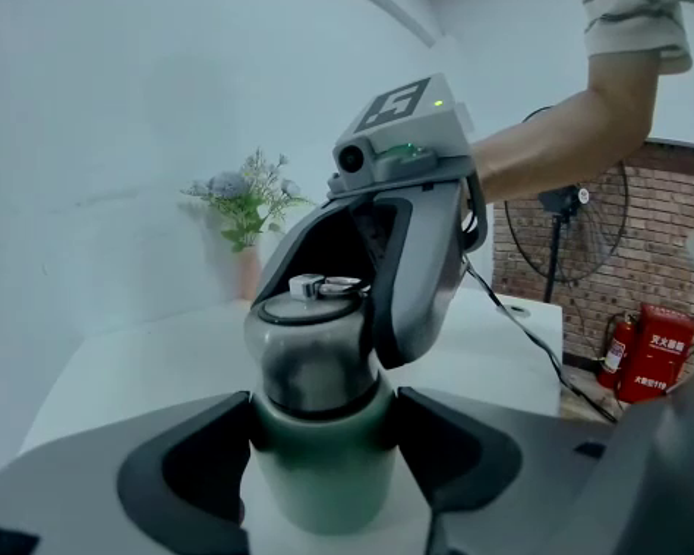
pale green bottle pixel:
(x=324, y=491)
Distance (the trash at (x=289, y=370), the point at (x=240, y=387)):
Not visible.
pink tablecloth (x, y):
Not in this picture.
